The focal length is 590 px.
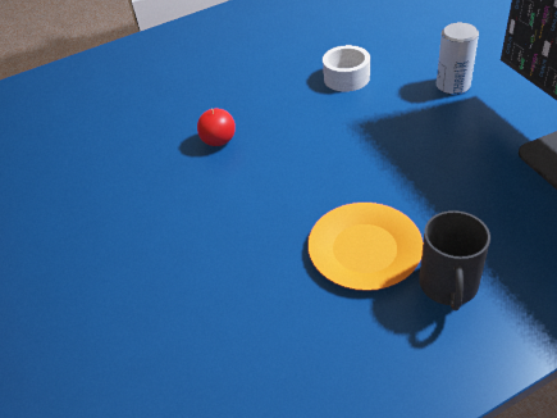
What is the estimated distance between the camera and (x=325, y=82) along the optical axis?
1.219 metres

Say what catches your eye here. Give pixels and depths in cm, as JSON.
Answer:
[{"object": "plate", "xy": [365, 245], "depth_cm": 91.2}, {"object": "can", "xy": [456, 58], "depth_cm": 109.4}, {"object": "mug", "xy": [450, 269], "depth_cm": 77.5}]

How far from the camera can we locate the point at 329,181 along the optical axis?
102.3 centimetres

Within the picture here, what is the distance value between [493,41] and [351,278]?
71.1 cm

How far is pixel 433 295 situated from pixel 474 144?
0.349 m

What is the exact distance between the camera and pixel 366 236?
92.4cm

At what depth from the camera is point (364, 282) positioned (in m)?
0.854

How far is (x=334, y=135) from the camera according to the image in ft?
3.633

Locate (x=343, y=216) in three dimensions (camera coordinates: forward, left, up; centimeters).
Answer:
(94.9, -10.5, -1.1)

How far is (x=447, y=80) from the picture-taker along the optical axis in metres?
1.135

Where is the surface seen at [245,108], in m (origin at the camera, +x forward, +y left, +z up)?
(1.194, 0.068, 0.204)

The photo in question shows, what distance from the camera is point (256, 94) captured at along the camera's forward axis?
4.016 ft

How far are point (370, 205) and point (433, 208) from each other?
0.101m

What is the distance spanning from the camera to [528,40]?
1.008 metres
